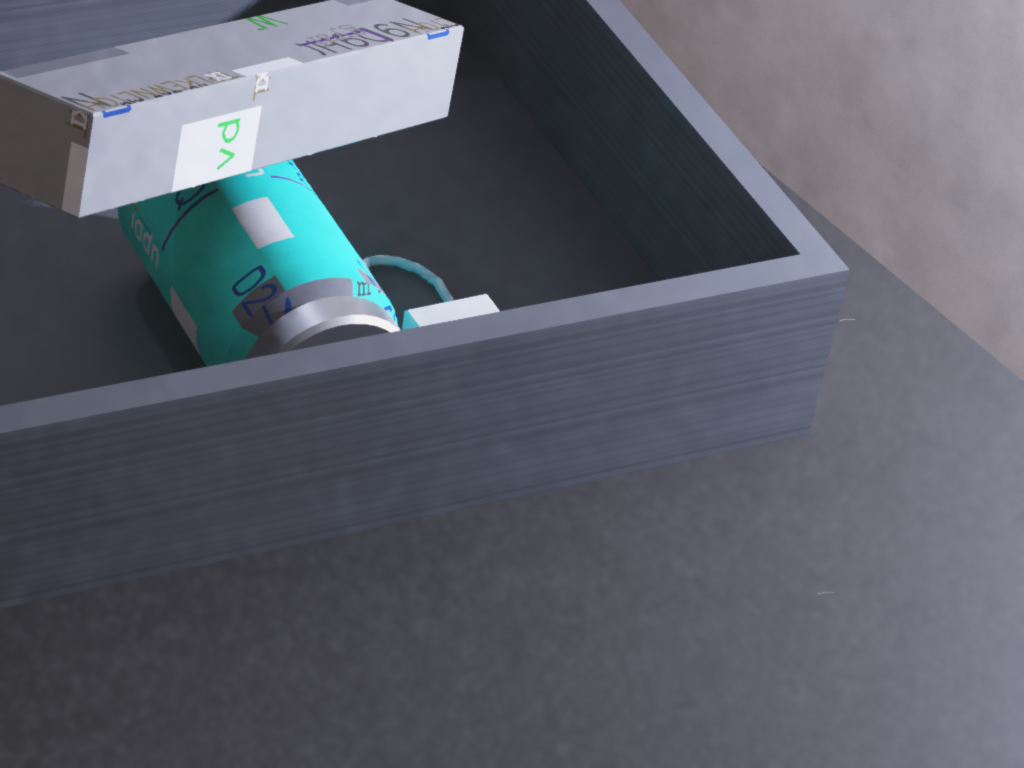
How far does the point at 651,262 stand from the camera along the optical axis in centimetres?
129.3

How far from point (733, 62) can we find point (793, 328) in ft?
2.368

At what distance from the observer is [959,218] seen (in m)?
1.784

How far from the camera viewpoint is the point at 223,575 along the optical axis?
1.133 metres

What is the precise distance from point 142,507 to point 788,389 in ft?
0.806

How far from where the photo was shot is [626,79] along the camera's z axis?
1285 mm

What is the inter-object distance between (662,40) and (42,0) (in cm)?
67.6

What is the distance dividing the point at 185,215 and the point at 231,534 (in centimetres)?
12.5

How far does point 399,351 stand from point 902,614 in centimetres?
19.7

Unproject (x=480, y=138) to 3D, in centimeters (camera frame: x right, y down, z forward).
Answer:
(-1.2, -9.7, 134.8)

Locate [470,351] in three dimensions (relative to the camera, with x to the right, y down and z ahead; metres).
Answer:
(-0.014, -0.011, 1.129)

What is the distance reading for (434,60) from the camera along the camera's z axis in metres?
1.245

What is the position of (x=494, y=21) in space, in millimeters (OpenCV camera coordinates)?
(-7, -146, 1378)

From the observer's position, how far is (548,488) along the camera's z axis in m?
1.189

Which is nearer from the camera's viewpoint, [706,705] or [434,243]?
[706,705]

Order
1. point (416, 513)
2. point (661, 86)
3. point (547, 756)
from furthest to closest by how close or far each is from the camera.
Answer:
point (661, 86), point (416, 513), point (547, 756)

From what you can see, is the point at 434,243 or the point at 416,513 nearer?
the point at 416,513

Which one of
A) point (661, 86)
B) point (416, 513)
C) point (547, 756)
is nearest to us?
point (547, 756)

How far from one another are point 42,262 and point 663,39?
2.484ft

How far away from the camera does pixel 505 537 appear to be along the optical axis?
1.168 metres

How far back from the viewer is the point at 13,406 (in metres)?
1.070

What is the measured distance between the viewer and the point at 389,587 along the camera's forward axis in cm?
114.0

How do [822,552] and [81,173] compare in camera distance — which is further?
[822,552]
